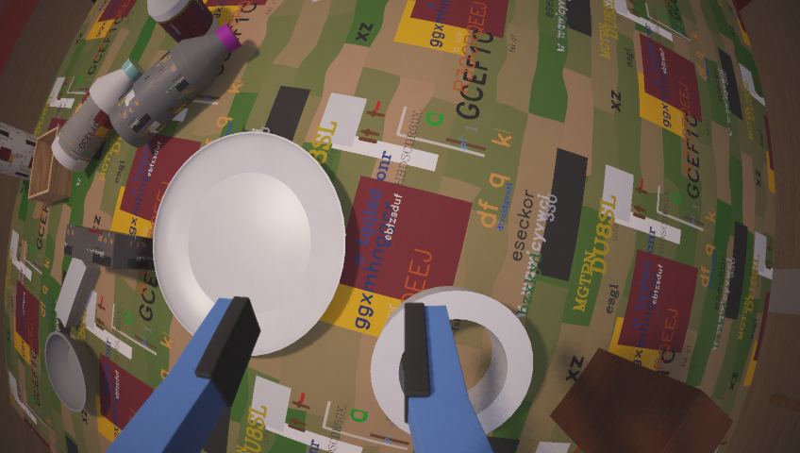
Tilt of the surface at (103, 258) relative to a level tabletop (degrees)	0
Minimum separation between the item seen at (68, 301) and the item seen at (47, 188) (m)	0.091
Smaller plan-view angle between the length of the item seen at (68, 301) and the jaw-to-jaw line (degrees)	53
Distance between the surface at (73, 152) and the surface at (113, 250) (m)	0.169
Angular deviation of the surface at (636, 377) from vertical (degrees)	0
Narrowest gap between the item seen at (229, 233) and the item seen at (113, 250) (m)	0.009
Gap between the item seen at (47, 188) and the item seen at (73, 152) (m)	0.011
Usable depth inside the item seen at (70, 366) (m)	0.029
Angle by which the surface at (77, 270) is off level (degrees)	0
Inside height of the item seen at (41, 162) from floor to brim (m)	0.035
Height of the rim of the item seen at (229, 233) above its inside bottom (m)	0.017
